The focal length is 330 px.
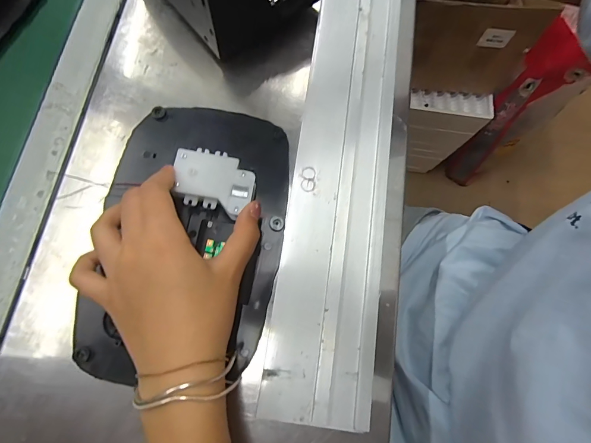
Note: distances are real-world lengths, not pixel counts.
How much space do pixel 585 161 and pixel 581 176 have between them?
0.06 m

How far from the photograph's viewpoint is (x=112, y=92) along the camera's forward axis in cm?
31.1

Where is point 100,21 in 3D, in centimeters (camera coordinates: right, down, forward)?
(-19.1, -19.7, 32.9)

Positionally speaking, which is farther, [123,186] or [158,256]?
[123,186]

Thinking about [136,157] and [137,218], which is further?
[136,157]

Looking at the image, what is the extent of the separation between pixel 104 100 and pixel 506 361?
1.266 feet

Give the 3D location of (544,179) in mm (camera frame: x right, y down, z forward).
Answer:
(811, -136, 1089)

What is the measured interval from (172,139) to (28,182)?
12.3 centimetres

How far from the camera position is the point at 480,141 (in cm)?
96.2

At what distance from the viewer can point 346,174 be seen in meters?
0.27

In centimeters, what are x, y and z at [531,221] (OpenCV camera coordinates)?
(82.6, 0.1, 117.1)

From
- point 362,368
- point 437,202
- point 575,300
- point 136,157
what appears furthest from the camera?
point 437,202

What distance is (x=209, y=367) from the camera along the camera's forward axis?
189 mm

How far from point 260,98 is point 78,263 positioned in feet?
0.68

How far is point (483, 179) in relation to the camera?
1.11 m

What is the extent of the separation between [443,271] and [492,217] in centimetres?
11.9

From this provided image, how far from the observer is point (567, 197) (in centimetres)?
110.8

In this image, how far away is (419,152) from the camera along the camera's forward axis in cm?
99.7

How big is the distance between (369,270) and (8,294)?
277 mm

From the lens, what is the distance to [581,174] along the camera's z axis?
105.5 centimetres

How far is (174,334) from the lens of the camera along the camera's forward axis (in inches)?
7.42

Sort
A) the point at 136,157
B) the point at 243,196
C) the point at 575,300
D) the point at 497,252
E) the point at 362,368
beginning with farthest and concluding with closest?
the point at 497,252 > the point at 136,157 > the point at 243,196 > the point at 362,368 > the point at 575,300

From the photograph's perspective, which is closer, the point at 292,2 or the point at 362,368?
the point at 362,368
